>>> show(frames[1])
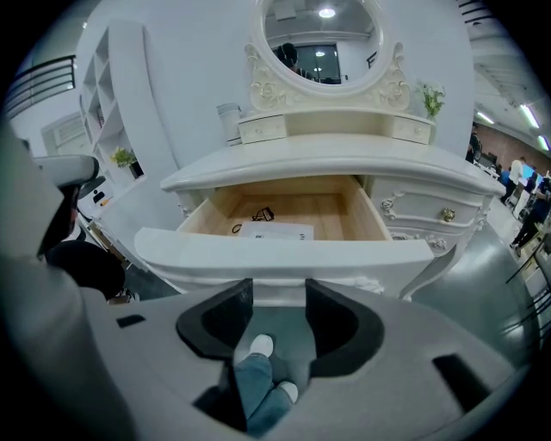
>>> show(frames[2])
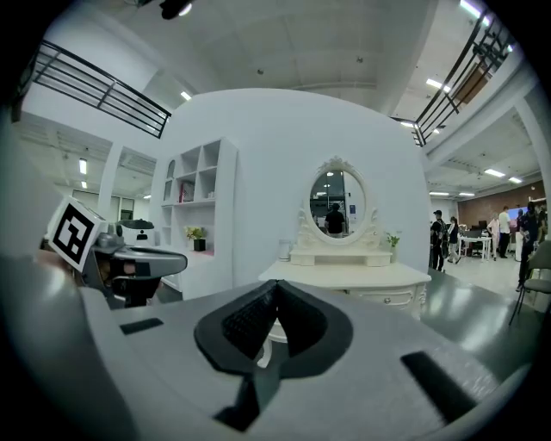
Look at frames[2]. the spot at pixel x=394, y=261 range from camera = 75.1 centimeters
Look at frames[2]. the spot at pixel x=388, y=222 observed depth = 86.3 centimeters
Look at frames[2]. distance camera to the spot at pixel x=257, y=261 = 116.9 centimeters
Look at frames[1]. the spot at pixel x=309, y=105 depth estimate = 40.9 centimeters
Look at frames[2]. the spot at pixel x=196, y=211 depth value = 139.8 centimeters
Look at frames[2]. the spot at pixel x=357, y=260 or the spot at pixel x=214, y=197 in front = the spot at pixel x=357, y=260
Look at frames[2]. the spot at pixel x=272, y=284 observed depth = 9.9 centimeters
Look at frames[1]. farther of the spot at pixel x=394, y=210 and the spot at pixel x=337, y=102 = the spot at pixel x=337, y=102
